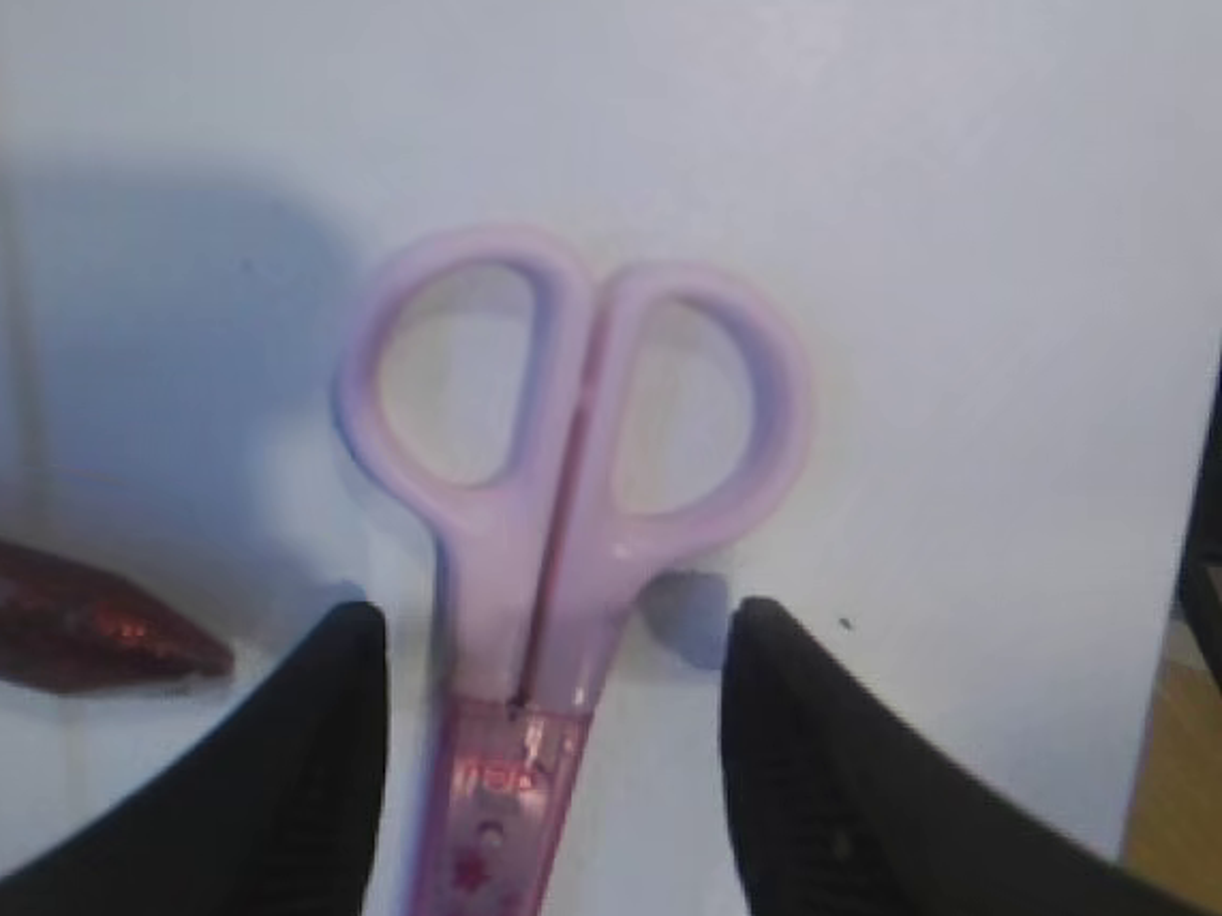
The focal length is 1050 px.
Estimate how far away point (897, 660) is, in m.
0.132
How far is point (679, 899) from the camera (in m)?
0.137
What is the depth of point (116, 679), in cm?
11.4
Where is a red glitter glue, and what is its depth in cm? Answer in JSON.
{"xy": [3, 602], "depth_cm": 11.1}
